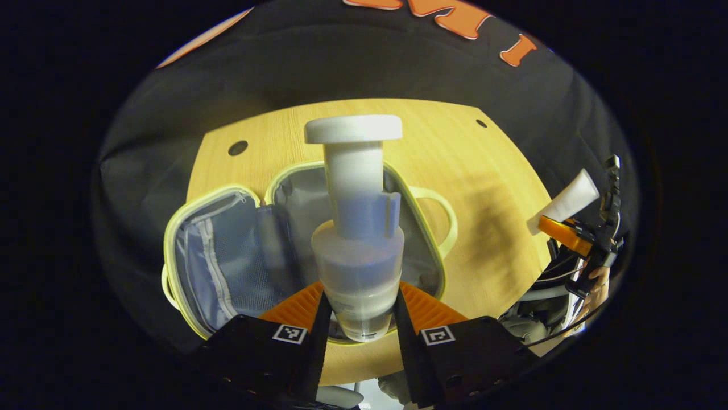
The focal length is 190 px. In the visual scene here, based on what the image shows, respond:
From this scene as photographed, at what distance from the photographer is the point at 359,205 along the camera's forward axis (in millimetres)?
76

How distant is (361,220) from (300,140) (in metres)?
0.431

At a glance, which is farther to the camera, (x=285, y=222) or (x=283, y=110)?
(x=283, y=110)

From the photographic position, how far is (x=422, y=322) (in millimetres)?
78

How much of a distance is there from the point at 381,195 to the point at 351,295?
2.46 inches

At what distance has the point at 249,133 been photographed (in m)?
0.404

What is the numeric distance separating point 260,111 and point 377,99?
0.384 meters

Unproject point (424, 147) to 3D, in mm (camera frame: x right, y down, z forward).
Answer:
(173, -199, 468)

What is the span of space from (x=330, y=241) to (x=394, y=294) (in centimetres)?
5.9

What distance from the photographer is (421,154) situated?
45.4 centimetres

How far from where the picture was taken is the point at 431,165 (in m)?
0.443

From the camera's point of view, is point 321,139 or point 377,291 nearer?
point 321,139

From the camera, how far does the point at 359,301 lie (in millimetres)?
91

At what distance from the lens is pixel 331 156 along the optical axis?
68mm

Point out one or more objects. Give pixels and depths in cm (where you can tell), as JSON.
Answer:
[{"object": "frosted cylindrical pump bottle", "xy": [358, 250], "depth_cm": 8.1}, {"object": "loop handle", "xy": [441, 219], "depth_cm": 37.9}, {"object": "suitcase", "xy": [216, 256]}]

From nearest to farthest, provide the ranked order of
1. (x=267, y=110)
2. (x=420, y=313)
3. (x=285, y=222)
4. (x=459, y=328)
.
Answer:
1. (x=459, y=328)
2. (x=420, y=313)
3. (x=285, y=222)
4. (x=267, y=110)

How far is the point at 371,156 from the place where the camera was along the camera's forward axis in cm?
6.8

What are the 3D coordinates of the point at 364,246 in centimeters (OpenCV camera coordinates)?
(0.0, 1.9, 8.2)
